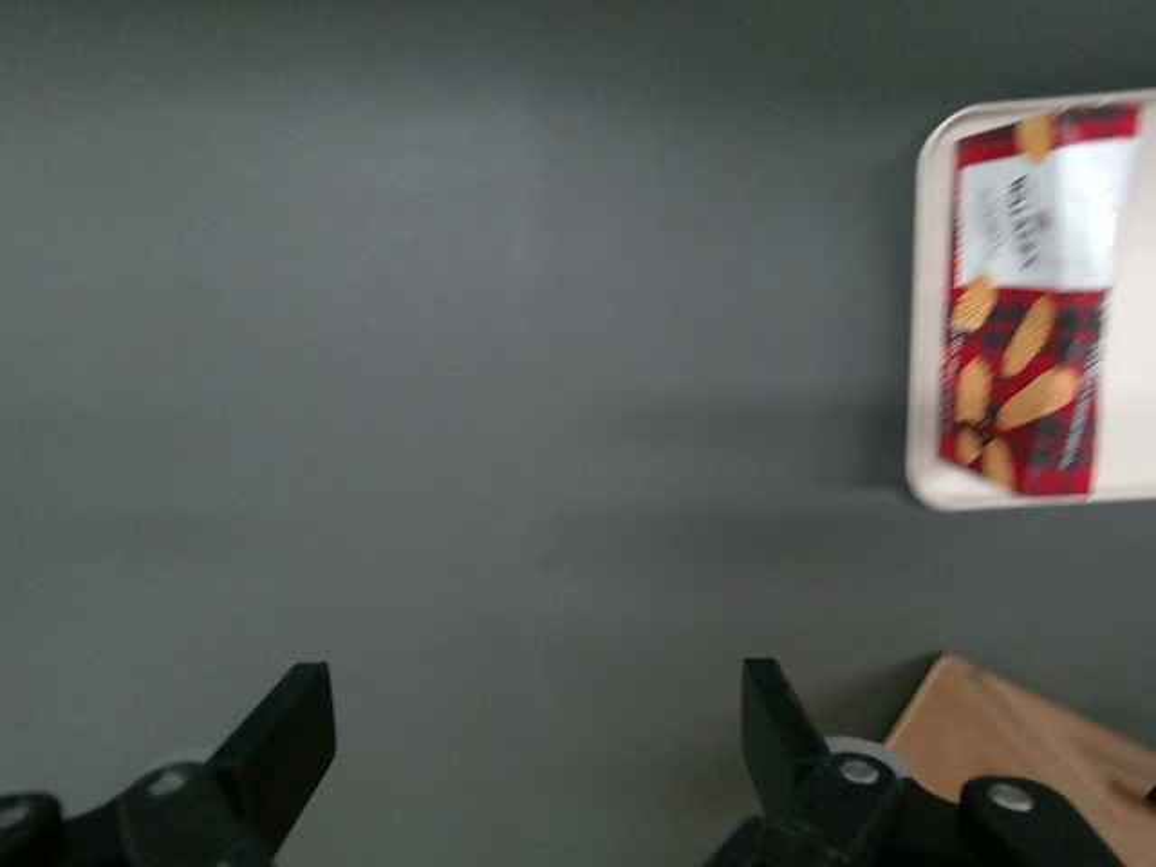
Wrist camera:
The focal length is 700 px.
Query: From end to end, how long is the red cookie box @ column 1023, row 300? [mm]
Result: about 203 mm
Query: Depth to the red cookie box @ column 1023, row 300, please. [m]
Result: about 0.403 m
